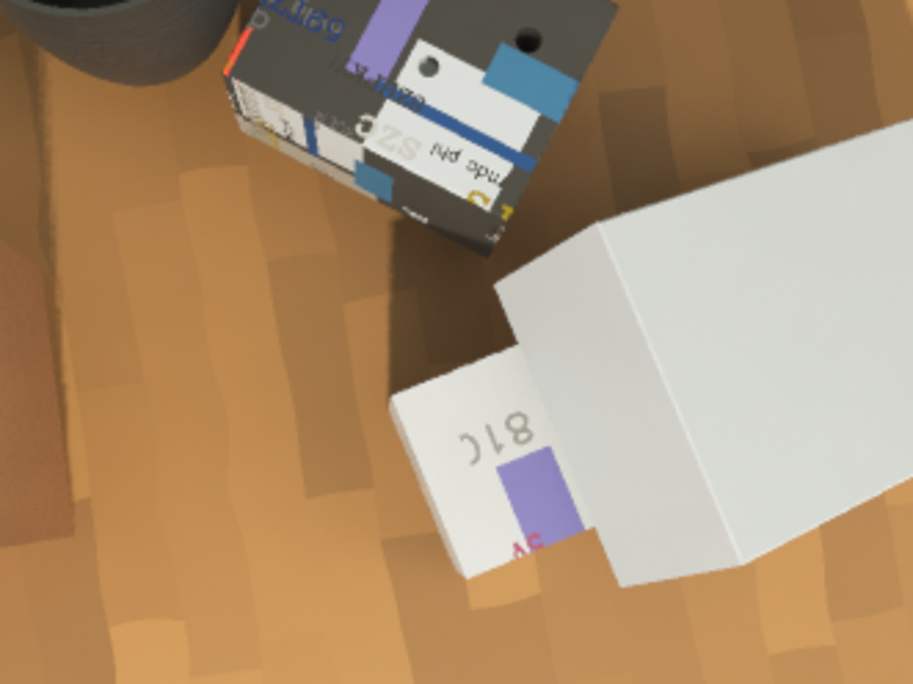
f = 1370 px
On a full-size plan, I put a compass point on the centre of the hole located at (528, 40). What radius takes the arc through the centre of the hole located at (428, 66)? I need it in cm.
~2.3 cm.
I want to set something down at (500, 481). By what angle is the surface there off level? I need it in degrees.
~0 degrees.
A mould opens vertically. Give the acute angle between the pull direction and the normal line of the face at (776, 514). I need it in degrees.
~27 degrees.
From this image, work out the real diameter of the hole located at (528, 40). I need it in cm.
~0.6 cm.
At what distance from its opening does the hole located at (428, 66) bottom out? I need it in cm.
~0.4 cm.
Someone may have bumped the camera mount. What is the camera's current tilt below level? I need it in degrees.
~83 degrees.
